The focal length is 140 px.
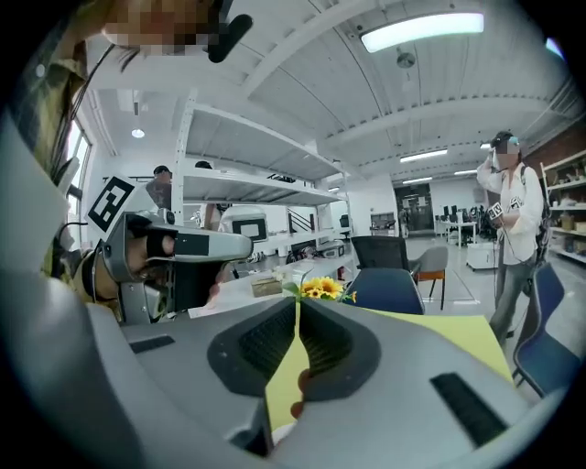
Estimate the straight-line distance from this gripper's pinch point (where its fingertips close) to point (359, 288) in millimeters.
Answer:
786

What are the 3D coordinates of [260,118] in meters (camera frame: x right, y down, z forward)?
(-0.539, -1.677, 1.707)

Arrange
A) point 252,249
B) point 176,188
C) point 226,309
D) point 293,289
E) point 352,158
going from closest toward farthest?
point 252,249
point 293,289
point 176,188
point 226,309
point 352,158

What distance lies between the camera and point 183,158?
0.523 m

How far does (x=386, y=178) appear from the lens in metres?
4.639

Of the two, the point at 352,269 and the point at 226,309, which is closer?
the point at 226,309

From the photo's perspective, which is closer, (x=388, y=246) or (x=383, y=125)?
(x=388, y=246)

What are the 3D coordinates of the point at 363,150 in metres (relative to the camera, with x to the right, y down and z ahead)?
(1.779, -2.133, 3.191)

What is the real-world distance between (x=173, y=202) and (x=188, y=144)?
755 mm

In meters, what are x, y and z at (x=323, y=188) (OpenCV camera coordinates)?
(0.473, -0.734, 2.323)

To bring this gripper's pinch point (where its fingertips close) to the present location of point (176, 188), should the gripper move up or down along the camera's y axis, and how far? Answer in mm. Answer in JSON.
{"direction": "up", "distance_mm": 248}

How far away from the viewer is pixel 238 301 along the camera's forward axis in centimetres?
82.8

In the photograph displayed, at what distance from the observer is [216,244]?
0.412ft

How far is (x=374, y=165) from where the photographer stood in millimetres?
4015

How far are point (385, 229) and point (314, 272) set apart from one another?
4.514 metres

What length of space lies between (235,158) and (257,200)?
0.507 metres

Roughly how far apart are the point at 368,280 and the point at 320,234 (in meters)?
0.679

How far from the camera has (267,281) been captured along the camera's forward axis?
0.944 metres

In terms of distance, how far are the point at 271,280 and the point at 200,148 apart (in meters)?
1.264

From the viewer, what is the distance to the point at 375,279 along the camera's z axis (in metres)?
0.712

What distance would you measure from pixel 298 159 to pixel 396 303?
5.131 feet

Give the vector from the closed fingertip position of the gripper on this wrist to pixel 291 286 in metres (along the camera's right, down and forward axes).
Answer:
(-0.007, 0.112, 0.285)

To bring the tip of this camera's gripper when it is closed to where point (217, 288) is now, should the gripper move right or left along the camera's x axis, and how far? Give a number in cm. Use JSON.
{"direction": "left", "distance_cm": 9.0}

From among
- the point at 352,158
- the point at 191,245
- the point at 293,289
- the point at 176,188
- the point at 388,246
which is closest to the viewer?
the point at 191,245

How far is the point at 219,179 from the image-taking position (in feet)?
2.239

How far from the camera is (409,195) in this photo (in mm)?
4638
